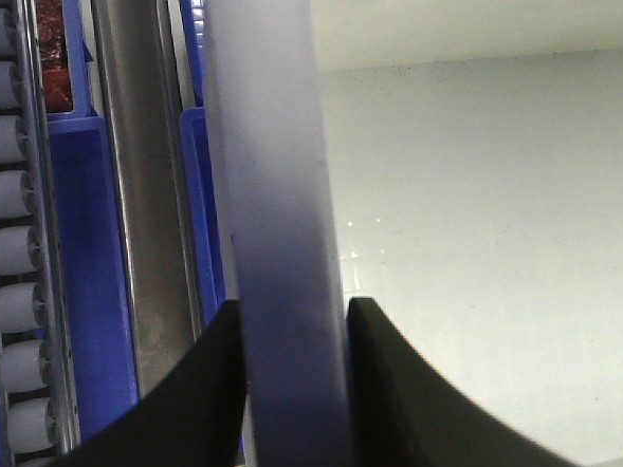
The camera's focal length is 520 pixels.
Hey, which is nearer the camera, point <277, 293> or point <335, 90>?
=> point <277, 293>
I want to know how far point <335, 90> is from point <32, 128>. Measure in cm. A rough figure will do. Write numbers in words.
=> twenty-one centimetres
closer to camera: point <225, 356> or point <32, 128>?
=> point <225, 356>
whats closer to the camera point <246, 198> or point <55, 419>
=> point <246, 198>
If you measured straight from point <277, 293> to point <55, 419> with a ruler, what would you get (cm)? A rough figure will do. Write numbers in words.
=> thirty-one centimetres
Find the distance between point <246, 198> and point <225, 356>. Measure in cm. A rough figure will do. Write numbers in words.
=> three centimetres
